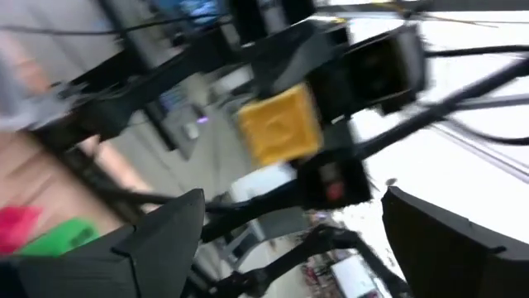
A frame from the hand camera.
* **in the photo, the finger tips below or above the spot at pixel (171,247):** above
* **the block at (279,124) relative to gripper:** 0 cm left, 2 cm up, 3 cm forward
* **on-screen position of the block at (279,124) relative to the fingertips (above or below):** above
